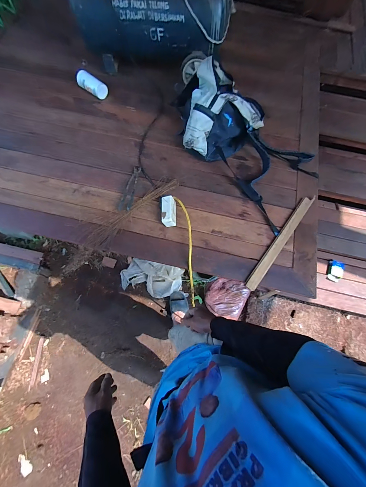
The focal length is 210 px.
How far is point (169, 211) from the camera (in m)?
0.762
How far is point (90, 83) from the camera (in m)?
0.941
